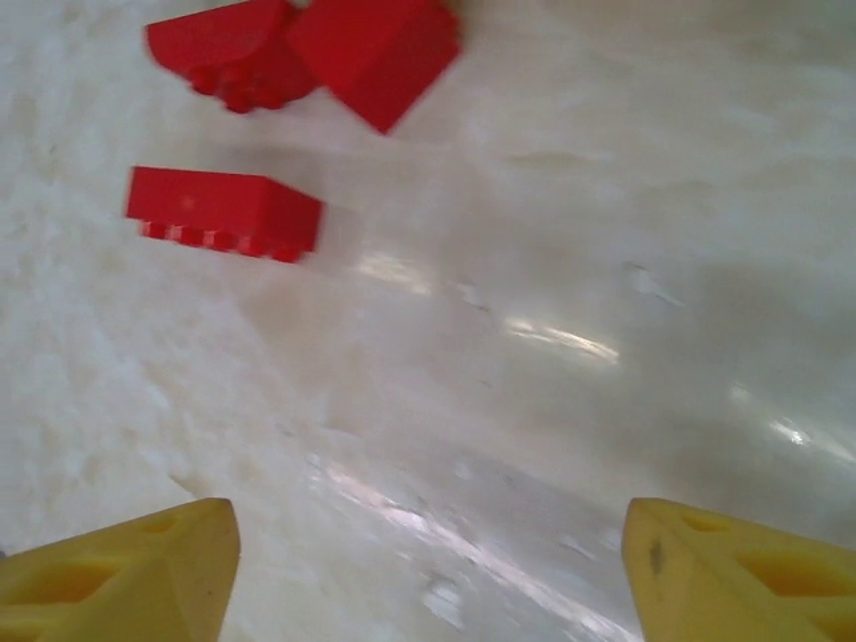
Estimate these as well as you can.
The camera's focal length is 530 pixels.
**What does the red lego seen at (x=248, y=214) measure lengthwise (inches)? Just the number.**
2.7

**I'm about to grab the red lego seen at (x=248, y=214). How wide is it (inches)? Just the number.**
1.0

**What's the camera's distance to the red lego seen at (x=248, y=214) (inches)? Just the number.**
6.5

